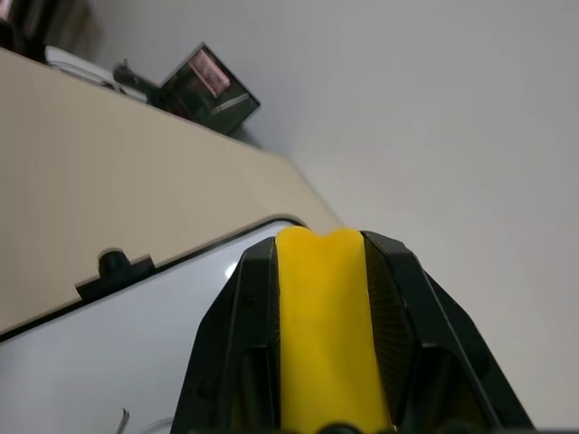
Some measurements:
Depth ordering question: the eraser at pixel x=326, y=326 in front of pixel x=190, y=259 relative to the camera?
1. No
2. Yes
2
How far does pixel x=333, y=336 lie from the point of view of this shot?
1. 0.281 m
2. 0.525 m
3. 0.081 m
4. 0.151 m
3
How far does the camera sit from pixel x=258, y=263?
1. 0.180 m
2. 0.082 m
2
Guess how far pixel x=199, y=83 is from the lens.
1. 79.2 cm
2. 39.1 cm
1
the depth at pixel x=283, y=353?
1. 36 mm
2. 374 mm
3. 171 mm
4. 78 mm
4
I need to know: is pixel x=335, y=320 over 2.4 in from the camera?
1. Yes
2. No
1
